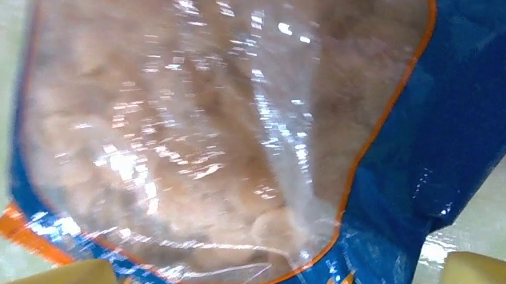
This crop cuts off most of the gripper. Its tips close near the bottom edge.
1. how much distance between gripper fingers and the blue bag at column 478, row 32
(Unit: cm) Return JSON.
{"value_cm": 6.9}
